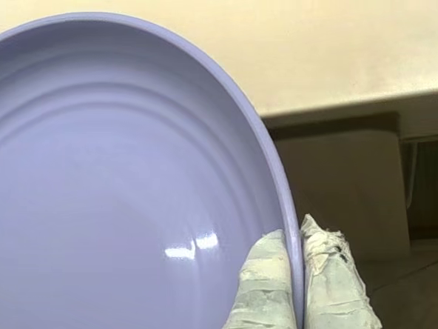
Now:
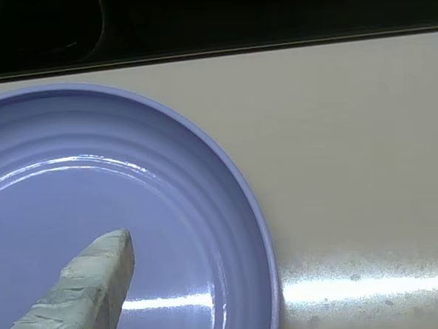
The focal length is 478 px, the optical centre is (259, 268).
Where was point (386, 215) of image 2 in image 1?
out of view
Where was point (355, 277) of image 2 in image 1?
out of view
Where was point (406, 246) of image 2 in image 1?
out of view
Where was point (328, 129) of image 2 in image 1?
out of view
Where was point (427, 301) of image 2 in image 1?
out of view
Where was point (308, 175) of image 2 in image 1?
out of view
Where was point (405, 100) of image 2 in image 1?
out of view
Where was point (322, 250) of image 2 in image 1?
out of view
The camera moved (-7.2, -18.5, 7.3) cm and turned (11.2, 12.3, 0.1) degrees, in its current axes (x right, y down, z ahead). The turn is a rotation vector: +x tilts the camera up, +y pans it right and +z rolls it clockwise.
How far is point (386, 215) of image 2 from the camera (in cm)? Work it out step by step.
Same point in image 1: out of view, so can't triangulate
Estimated depth ≈ 20.3 cm
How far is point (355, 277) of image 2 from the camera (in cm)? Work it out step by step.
Same point in image 1: out of view, so can't triangulate
Estimated depth ≈ 19.9 cm
